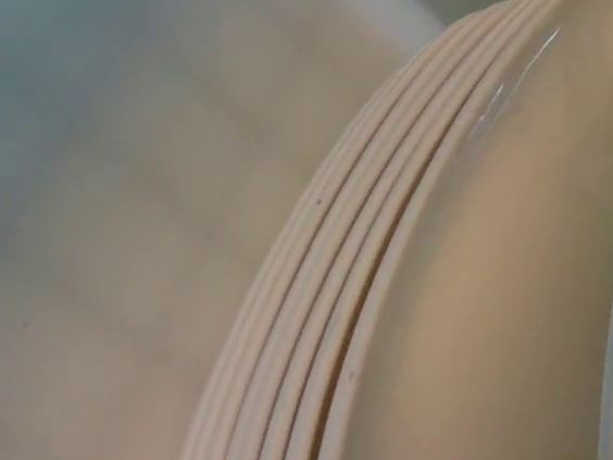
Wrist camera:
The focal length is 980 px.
In the actual world, point (90, 376) is how far from point (146, 325)? (Unit: mm) Digits only.
20

In the actual world, point (157, 297) is how far from point (91, 378)? (Unit: mm) Digits only.
29

In the actual world, point (236, 307) is how far from point (213, 295)? (Unit: mm) Digits only.
8

Between point (91, 378) and point (160, 128), which is at greater depth?
point (160, 128)

Depth of point (213, 295) from the viewer? (Unit: mm) Digits only.
259

